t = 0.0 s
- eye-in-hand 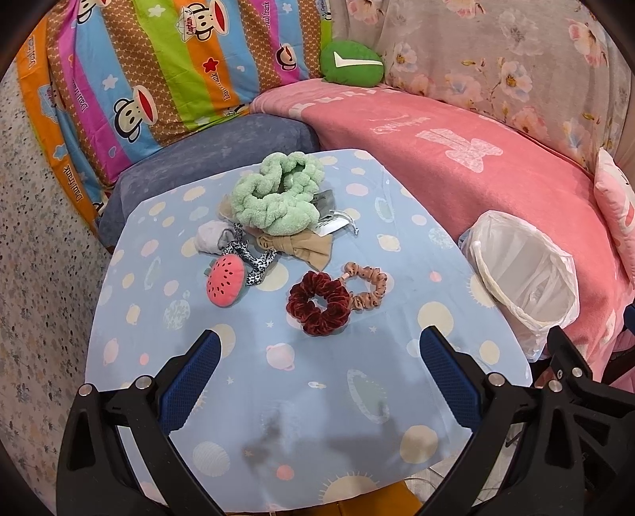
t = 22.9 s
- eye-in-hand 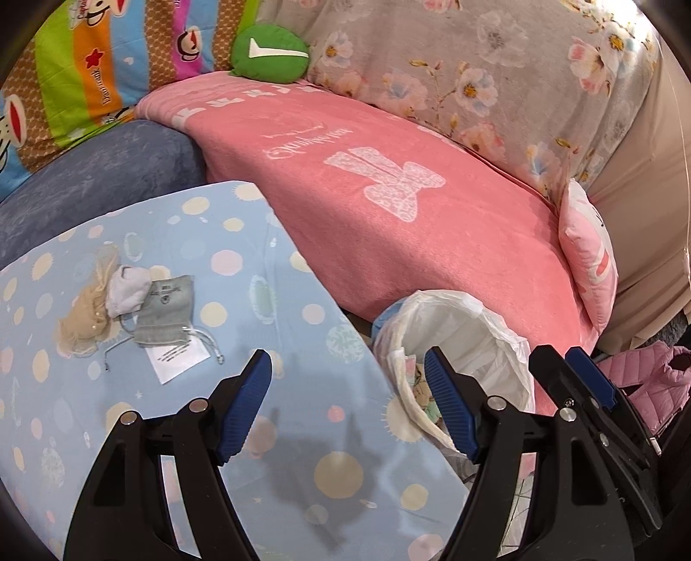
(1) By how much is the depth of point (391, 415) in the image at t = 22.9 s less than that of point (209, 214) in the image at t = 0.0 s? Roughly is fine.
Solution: 189 mm.
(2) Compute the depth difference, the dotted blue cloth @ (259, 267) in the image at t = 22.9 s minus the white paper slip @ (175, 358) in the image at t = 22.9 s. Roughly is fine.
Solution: 112 mm.
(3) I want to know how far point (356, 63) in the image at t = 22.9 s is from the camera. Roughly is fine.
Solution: 799 mm.
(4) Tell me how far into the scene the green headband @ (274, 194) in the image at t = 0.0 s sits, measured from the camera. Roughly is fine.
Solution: 322 mm.
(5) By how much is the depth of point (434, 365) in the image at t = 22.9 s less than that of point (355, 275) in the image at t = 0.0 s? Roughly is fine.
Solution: 238 mm.
